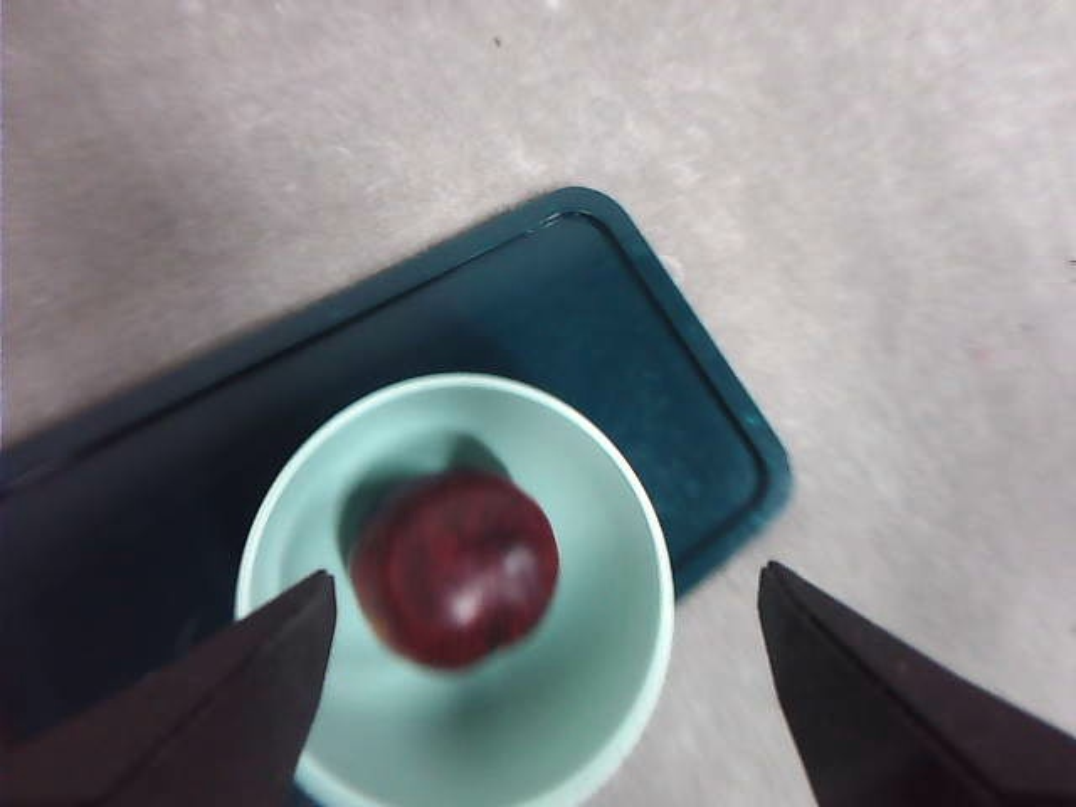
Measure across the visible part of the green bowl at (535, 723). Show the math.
Physical size ≈ 12.2 cm
Opposite edges: (237, 590), (671, 590)
Size in the image = 671 − 237 = 434 px
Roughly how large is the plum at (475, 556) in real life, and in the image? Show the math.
Physical size ≈ 6.0 cm
Opposite edges: (366, 611), (546, 521)
Size in the image = √((546 − 366)² + (611 − 521)²) = 201 px
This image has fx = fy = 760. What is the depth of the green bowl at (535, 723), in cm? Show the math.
Distance from the camera = focal length × physical size / size in the image = 760 × 12.2 / 434 = 21.4 cm
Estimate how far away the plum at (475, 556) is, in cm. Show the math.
Distance from the camera = focal length × physical size / size in the image = 760 × 6.0 / 201 = 22.7 cm
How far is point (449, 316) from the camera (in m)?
0.294
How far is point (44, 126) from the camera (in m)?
0.271
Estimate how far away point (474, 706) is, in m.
0.249
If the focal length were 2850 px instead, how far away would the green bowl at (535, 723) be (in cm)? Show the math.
Distance from the camera = focal length × physical size / size in the image = 2850 × 12.2 / 434 = 80.1 cm
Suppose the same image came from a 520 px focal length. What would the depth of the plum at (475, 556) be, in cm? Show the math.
Distance from the camera = focal length × physical size / size in the image = 520 × 6.0 / 201 = 15.5 cm
